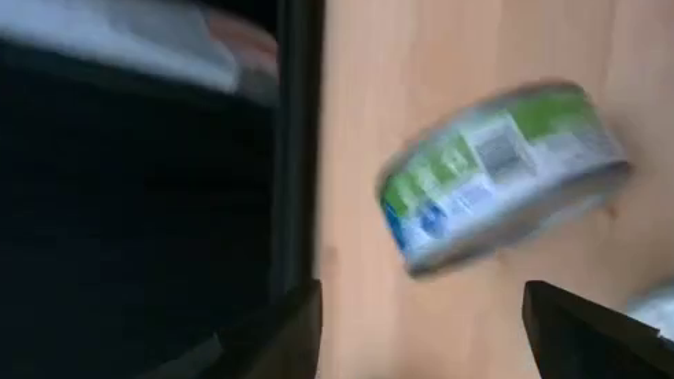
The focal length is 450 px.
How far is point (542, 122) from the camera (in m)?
0.127
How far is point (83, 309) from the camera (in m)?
0.912
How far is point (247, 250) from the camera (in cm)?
124.8
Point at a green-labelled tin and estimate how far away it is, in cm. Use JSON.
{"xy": [518, 162], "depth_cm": 12.5}
